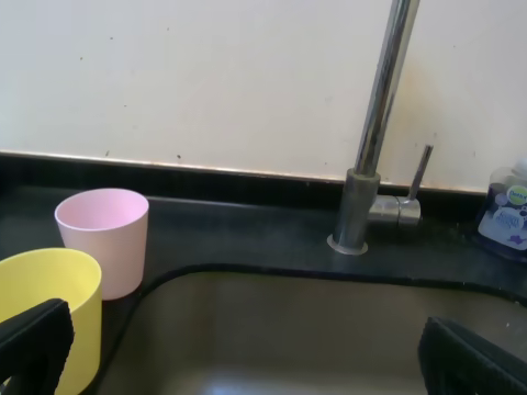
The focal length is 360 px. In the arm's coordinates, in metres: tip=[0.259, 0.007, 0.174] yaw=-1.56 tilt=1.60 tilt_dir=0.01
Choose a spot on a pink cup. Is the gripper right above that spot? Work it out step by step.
Pink cup: pixel (101, 215)
Going straight down, the gripper lands: below the image
Error right in the image ≈ -0.132 m
Error up in the image ≈ 0.214 m
Image right, in the arm's axes = (cos(yaw), sin(yaw)) = (cos(-1.56), sin(-1.56)) = (0.011, -1.000)
Image up, in the arm's axes = (-sin(yaw), cos(yaw)) = (1.000, 0.011)
Move = error right × image right + error up × image up = -0.132 × (0.011, -1.000) + 0.214 × (1.000, 0.011) = (0.213, 0.134) m
Goal = tip + move = (0.259, 0.007) + (0.213, 0.134) = (0.472, 0.141) m
Distance to move = √(0.213² + 0.134²) = 0.252 m
Lined up (within 0.02 m)? 0.252 ≥ 0.02, so no
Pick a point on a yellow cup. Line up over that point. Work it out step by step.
Yellow cup: pixel (47, 273)
Going straight down, the gripper lands: below the image
Error right in the image ≈ -0.142 m
Error up in the image ≈ 0.135 m
Image right, in the arm's axes = (cos(yaw), sin(yaw)) = (cos(-1.56), sin(-1.56)) = (0.011, -1.000)
Image up, in the arm's axes = (-sin(yaw), cos(yaw)) = (1.000, 0.011)
Move = error right × image right + error up × image up = -0.142 × (0.011, -1.000) + 0.135 × (1.000, 0.011) = (0.133, 0.143) m
Goal = tip + move = (0.259, 0.007) + (0.133, 0.143) = (0.392, 0.150) m
Distance to move = √(0.133² + 0.143²) = 0.195 m
Lined up before the move (within 0.02 m)? 0.195 ≥ 0.02, so no
